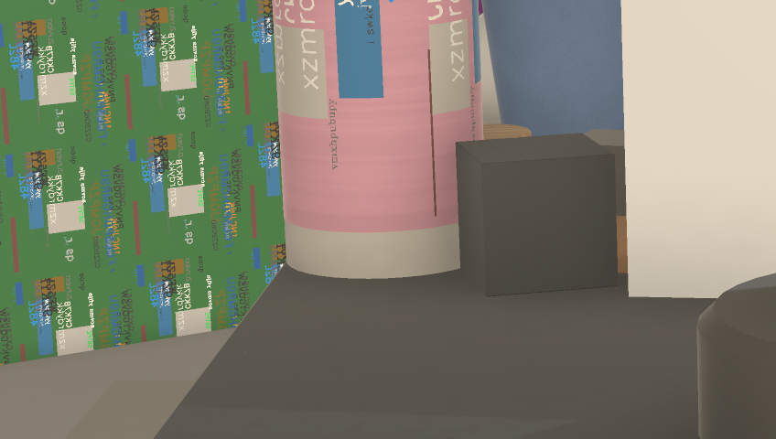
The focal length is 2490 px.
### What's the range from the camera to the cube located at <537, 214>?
0.76 m

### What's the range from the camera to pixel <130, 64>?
4.48 m

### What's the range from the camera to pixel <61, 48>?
4.42 m

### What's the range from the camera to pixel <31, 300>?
4.47 m

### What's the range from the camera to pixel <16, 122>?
4.40 m

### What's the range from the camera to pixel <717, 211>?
0.74 m

